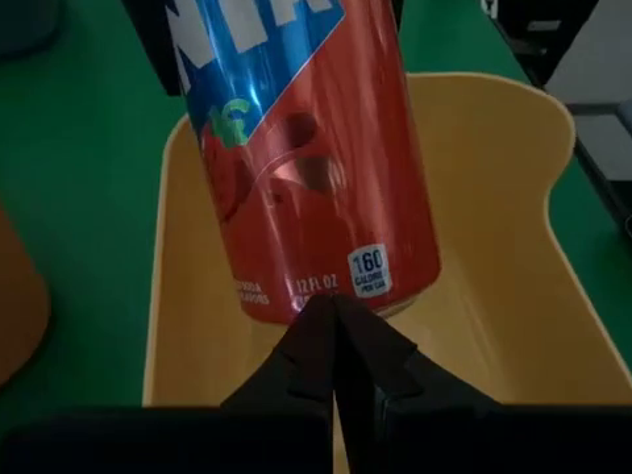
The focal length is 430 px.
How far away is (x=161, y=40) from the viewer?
0.382 feet

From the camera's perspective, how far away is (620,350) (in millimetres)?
268

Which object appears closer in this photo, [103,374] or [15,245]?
[15,245]

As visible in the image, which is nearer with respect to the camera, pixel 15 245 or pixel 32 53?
pixel 15 245

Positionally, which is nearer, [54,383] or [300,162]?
[300,162]

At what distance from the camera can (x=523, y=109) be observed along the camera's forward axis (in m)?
0.22

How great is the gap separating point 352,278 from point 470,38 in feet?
1.42

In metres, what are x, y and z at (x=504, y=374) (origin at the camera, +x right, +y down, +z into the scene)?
(0.106, 0.078, 0.247)

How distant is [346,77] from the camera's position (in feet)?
0.35

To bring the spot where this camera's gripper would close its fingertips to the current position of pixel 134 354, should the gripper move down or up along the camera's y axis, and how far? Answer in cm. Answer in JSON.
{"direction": "down", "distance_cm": 4.8}

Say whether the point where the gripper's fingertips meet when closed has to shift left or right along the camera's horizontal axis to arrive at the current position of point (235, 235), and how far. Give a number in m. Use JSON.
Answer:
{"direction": "left", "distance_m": 0.025}

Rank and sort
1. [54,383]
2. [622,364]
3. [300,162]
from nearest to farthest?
[300,162] < [622,364] < [54,383]

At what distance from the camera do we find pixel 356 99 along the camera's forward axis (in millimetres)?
107

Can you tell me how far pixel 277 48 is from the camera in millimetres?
102

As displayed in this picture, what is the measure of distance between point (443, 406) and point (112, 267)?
0.855 ft

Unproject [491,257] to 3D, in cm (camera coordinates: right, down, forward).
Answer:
(10.5, 1.2, 26.3)

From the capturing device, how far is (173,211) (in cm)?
17.1

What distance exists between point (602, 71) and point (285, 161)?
6.296ft

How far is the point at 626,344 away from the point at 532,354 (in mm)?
86

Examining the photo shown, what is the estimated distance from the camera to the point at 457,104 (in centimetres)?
23.1

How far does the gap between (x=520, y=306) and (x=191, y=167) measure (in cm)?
18.8

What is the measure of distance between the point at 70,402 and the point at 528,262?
0.26 m

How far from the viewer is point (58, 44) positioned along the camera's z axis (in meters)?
0.41

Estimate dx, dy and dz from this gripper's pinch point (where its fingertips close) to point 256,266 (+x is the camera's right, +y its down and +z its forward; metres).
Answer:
(-0.019, -0.012, 0.006)

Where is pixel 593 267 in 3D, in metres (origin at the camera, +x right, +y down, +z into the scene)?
(0.188, 0.021, 0.302)

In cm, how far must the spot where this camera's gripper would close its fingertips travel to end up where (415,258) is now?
2.9

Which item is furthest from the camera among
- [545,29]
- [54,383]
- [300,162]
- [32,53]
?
[545,29]
